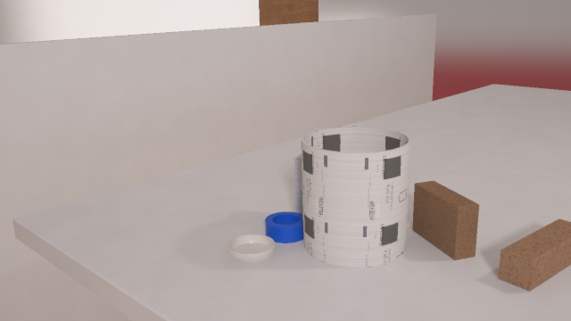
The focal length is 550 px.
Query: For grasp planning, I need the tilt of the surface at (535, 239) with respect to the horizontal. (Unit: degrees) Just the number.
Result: 0
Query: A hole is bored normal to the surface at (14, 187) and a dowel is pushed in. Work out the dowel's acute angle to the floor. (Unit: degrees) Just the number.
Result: 0
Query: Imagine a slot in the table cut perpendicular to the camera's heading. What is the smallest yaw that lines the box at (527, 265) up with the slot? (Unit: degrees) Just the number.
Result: 39
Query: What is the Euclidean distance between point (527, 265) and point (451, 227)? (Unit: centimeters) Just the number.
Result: 8.6
